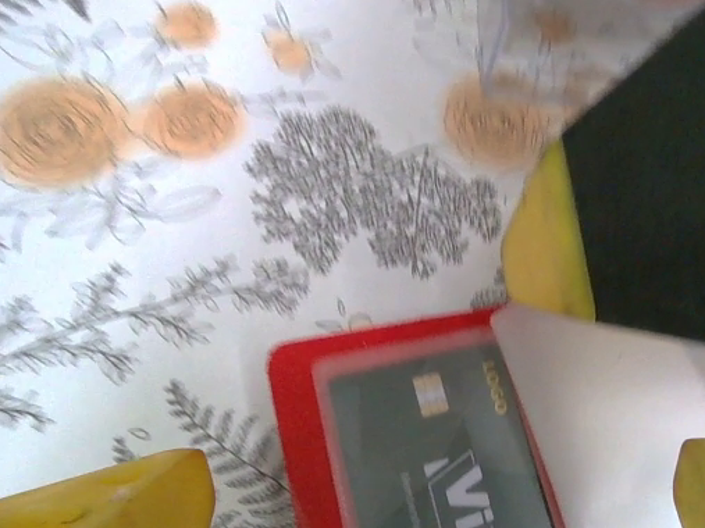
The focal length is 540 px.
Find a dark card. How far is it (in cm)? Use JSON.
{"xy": [445, 493], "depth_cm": 14.2}
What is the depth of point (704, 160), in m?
0.080
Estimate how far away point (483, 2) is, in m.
0.217
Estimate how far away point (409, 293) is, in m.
0.174
